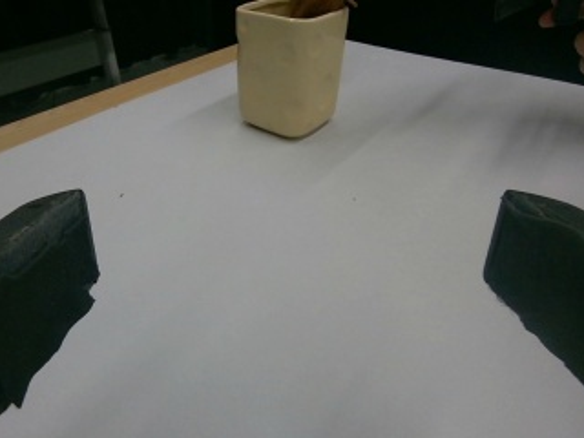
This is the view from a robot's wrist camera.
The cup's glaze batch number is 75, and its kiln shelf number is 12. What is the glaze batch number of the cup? The cup's glaze batch number is 75.
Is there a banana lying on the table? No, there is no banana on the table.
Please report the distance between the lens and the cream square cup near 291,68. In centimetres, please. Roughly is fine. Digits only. 34
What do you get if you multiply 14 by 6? Multiplying 14 by 6 gives 84.
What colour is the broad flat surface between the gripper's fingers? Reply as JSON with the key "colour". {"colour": "white"}
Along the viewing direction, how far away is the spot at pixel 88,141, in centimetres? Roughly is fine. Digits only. 37
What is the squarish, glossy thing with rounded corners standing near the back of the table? A ceramic cup
